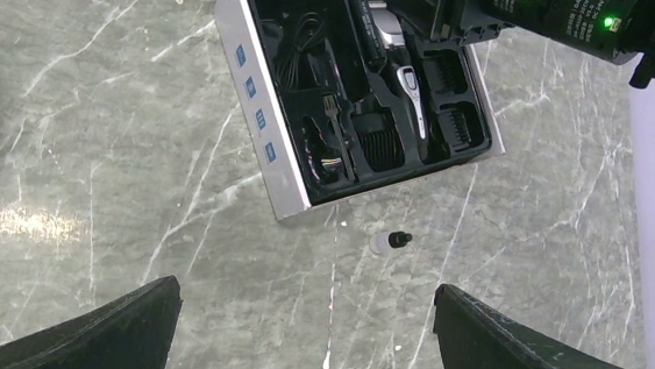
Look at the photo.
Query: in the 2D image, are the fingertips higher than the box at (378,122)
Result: No.
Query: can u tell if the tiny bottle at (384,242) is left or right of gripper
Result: Right.
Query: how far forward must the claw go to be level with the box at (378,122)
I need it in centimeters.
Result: 29.1 cm.
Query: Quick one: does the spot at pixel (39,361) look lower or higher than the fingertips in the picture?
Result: Lower.
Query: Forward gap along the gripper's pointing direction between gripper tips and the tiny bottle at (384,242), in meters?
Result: 0.221 m.
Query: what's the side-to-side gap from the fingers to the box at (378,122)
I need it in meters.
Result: Right by 0.056 m.
